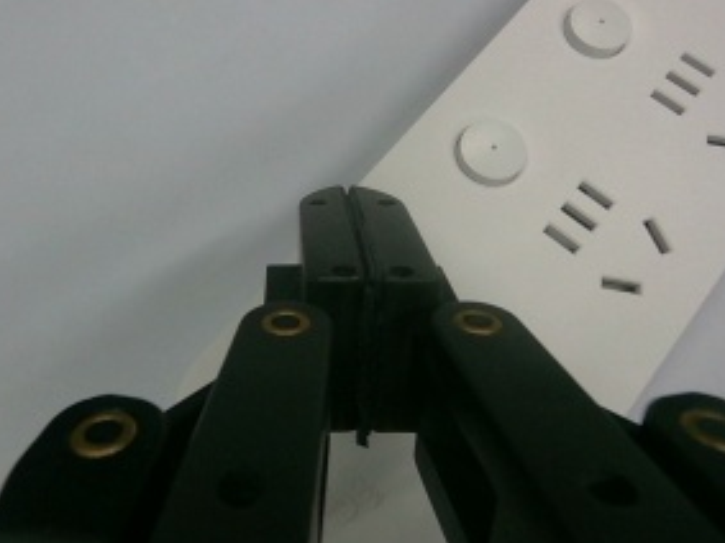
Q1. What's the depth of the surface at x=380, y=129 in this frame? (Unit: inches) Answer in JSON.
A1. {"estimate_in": 6.3}

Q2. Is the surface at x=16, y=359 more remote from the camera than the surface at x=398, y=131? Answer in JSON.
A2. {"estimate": false}

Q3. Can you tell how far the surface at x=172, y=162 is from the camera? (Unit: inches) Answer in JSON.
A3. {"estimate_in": 6.0}

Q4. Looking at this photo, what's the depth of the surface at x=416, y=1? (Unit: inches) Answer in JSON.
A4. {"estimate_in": 6.9}

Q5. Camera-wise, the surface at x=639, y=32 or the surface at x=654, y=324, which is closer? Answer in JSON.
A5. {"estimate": "surface at x=654, y=324"}

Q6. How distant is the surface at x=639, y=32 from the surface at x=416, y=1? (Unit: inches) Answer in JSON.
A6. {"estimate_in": 2.6}

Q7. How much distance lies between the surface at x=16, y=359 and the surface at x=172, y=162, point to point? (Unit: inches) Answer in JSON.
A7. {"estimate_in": 2.6}

